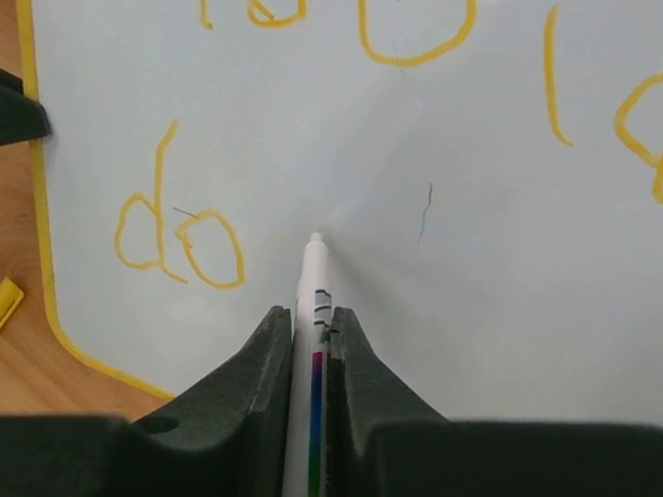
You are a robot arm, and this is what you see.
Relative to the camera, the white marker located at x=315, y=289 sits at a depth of 16.3 cm.
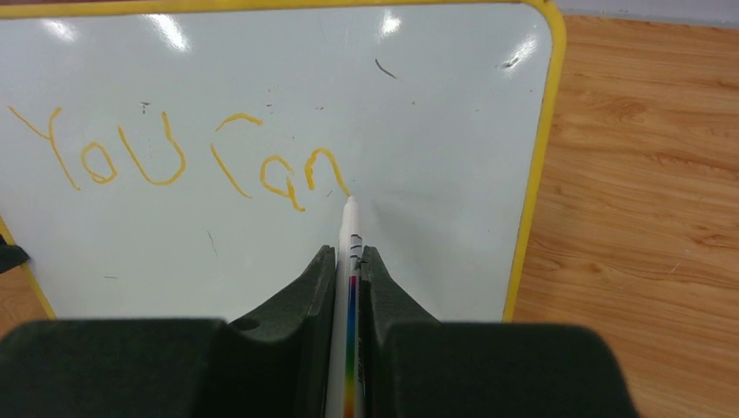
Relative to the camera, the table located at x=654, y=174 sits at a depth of 36.7 cm.
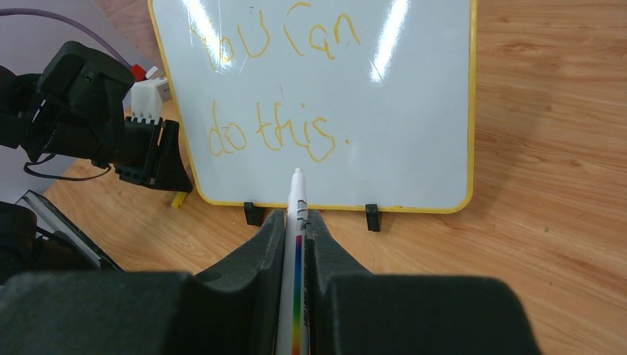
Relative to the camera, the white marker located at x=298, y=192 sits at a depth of 15.8 cm.
